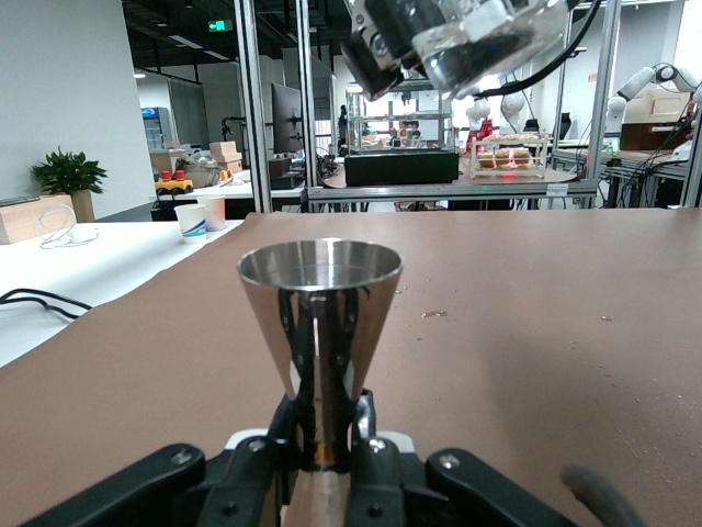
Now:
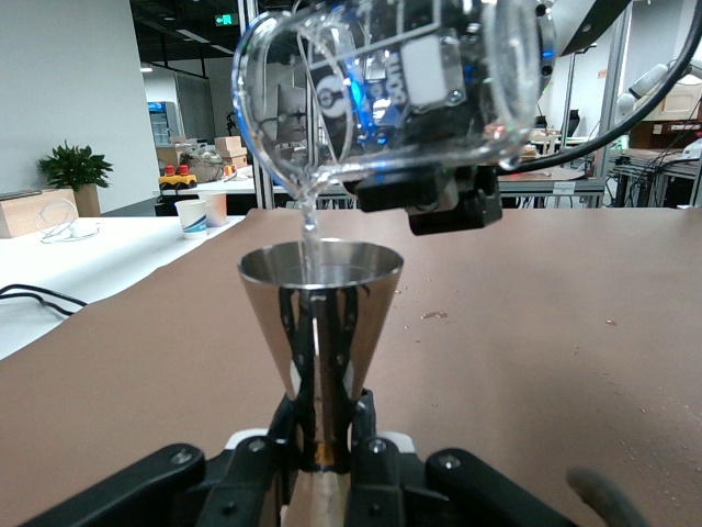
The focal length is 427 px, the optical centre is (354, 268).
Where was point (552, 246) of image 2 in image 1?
[547, 246]
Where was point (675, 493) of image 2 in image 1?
[669, 476]
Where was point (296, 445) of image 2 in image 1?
on the gripper
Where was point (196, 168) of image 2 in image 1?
[192, 173]
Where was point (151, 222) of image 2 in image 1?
[151, 227]
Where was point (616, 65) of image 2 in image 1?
[607, 67]
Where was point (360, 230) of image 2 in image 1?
[358, 232]
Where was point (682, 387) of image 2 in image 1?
[675, 378]
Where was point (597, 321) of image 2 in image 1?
[592, 317]
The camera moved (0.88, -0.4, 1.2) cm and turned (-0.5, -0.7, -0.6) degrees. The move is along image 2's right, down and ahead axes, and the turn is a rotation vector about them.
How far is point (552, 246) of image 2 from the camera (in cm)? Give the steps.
In image 1: (547, 246)
Lens distortion: small
Corrected for the turn = (547, 246) rotated by (0.5, 0.7, 0.6) degrees = (554, 244)
Shift in x = 554 - 552 = 2 px, too small to triangulate
Depth ≈ 81.0 cm
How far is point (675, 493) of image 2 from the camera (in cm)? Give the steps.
In image 1: (669, 476)
Lens distortion: small
Corrected for the turn = (669, 476) rotated by (0.5, 0.7, 0.6) degrees = (674, 477)
Shift in y = 477 - 493 = -16 px
Pixels from centre = 477 - 268 = 209 px
Depth = (focal length * move down - pixels from centre * move ahead) / shift = (427 * (-0.4) - 209 * 1.2) / (-16) = (-170.8 - 250.8) / (-16) = -421.6 / (-16) = 26.4 cm
